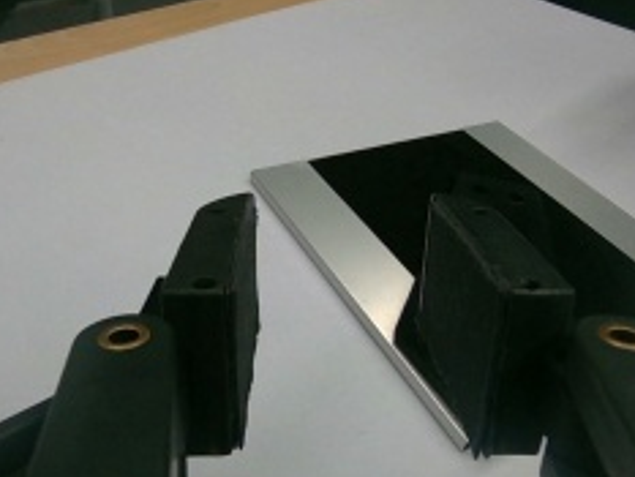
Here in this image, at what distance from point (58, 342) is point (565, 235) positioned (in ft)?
0.73

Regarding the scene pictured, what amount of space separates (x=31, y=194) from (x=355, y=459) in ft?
0.59

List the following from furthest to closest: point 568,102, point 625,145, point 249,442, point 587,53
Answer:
point 587,53
point 568,102
point 625,145
point 249,442

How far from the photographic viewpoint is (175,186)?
0.905 feet

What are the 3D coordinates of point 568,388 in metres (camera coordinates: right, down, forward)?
(0.030, 0.018, 0.071)

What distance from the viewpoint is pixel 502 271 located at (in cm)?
8.0

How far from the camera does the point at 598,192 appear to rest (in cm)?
32.1

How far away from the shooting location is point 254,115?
1.118 ft

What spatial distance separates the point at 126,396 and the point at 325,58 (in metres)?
0.39

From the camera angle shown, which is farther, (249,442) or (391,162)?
(391,162)

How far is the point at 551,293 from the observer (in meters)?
0.08

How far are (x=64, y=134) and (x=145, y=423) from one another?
0.900 ft

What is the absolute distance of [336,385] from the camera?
19.6 centimetres

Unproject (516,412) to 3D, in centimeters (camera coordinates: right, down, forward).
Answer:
(2.7, 2.4, 7.9)

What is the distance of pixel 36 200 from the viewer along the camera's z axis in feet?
0.84

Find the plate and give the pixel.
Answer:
[505, 203]

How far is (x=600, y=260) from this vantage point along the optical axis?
26.7 centimetres

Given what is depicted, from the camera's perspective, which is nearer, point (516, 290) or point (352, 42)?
point (516, 290)
